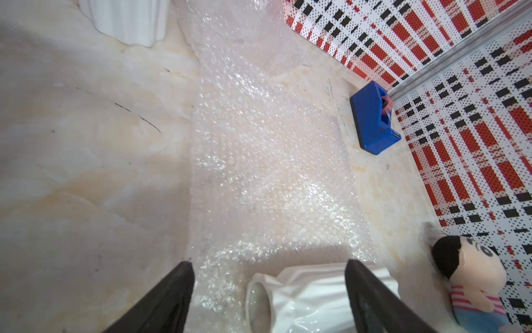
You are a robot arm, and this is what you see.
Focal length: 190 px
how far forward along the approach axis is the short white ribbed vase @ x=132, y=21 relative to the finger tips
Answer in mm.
172mm
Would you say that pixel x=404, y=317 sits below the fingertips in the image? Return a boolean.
true
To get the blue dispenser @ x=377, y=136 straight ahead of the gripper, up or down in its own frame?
down
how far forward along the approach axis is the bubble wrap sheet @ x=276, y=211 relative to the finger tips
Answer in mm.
125mm
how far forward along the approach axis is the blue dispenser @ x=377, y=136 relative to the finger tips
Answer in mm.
325mm
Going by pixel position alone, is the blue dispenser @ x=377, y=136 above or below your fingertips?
above
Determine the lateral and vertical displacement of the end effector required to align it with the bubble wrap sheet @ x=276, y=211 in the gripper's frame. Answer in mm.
right by 10mm and down by 69mm
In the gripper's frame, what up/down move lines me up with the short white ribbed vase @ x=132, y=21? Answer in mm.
up by 125mm
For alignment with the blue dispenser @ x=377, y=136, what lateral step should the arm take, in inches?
right by 9.4in
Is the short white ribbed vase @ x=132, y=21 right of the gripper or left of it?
left
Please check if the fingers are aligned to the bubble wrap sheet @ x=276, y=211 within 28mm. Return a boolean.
false
